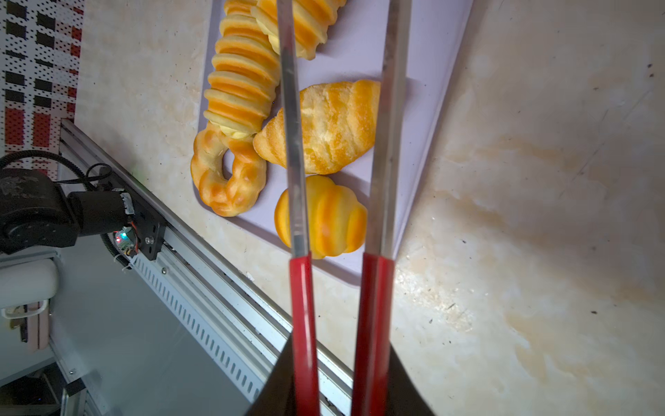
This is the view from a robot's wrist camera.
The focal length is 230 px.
the spot at column 114, row 42 farther than the spot at column 477, row 242 by	8 inches
the spot at column 494, row 111 depth estimate	7 inches
farther-by the spot at column 106, row 337 vs the spot at column 211, row 270	6 inches
the spot at column 78, row 297 depth estimate	20 inches
Distance (the spot at column 494, row 111, the spot at column 114, row 42)	22 inches
estimated 3D distance, the spot at column 78, row 297 to the spot at column 106, row 337	5 inches
the spot at column 211, row 270 to the spot at column 196, row 149 straight line	6 inches
